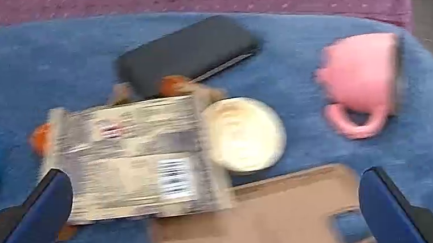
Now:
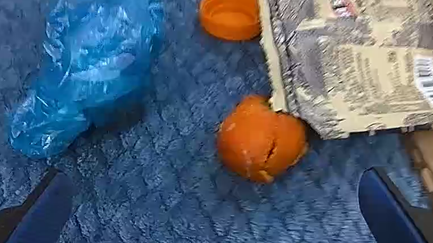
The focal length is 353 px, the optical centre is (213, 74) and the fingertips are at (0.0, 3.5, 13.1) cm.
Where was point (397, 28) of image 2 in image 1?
[147, 140]
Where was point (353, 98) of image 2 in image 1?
[99, 197]
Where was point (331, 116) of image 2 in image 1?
[80, 210]
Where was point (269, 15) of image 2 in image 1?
[56, 143]
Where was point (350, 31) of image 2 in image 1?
[108, 148]
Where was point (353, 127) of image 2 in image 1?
[93, 217]
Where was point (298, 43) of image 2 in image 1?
[67, 162]
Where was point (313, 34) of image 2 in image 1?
[80, 154]
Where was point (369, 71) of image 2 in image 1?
[117, 176]
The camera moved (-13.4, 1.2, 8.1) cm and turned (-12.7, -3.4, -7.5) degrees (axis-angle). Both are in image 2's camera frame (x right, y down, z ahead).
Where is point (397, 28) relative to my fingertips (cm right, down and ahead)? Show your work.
Match in image 1: (147, 140)
Lens distortion: too large to triangulate
Depth ≈ 17.5 cm
Right of the camera ≈ 10.2 cm
Down from the camera ≈ -2.6 cm
From the fingertips = (right, down, depth) - fingertips = (10.2, -2.6, 17.5) - (0.0, 3.5, 13.1) = (10.2, -6.1, 4.4) cm
Between the fingers? no
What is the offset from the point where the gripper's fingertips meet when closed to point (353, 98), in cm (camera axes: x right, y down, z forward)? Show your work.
Match in image 1: (99, 197)
Lens distortion: too large to triangulate
Depth ≈ 15.2 cm
Right of the camera ≈ 6.4 cm
Down from the camera ≈ 1.1 cm
From the fingertips = (right, down, depth) - fingertips = (6.4, 1.1, 15.2) - (0.0, 3.5, 13.1) = (6.4, -2.4, 2.1) cm
Between the fingers? no
